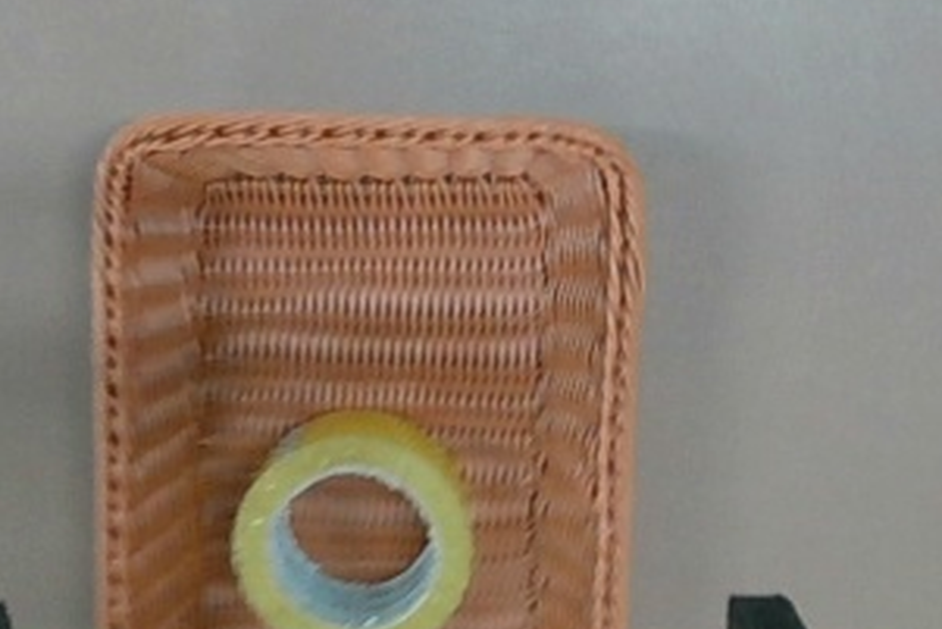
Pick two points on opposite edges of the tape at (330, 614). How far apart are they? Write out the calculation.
Physical span ≈ 11.2 cm
Opposite edges: (233, 536), (471, 536)
Span in the image = 471 − 233 = 238 px
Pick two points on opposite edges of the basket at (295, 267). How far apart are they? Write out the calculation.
Physical span ≈ 24.4 cm
Opposite edges: (101, 474), (630, 474)
Span in the image = 630 − 101 = 529 px
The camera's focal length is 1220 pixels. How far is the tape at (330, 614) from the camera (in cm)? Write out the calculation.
Distance from the camera = focal length × physical span ÷ span in the image = 1220 × 11.2 ÷ 238 = 57.4 cm
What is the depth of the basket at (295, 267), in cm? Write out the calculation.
Distance from the camera = focal length × physical span ÷ span in the image = 1220 × 24.4 ÷ 529 = 56.3 cm
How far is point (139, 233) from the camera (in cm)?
56.1
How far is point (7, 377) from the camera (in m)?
0.612
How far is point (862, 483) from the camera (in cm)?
61.4
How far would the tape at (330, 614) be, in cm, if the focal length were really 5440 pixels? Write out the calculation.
Distance from the camera = focal length × physical span ÷ span in the image = 5440 × 11.2 ÷ 238 = 256.0 cm
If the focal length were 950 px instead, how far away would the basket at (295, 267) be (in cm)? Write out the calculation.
Distance from the camera = focal length × physical span ÷ span in the image = 950 × 24.4 ÷ 529 = 43.8 cm
